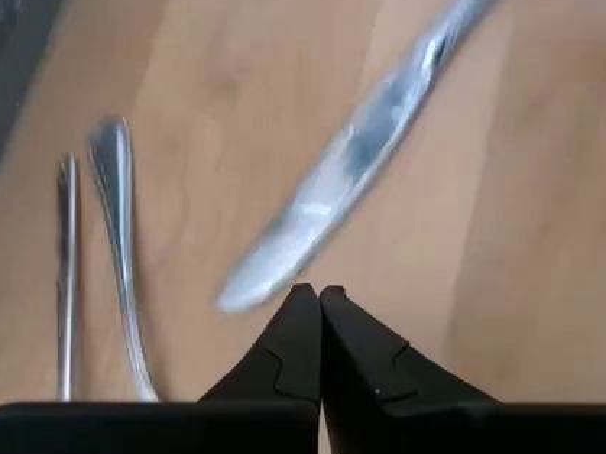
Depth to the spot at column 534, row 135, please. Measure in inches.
approx. 5.9 in
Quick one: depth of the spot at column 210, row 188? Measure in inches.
approx. 7.0 in
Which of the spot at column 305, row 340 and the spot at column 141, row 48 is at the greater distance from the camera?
the spot at column 141, row 48
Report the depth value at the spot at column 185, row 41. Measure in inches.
approx. 7.8 in
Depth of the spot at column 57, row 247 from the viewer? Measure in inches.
approx. 7.5 in
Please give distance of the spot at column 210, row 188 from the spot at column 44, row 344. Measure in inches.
approx. 3.6 in
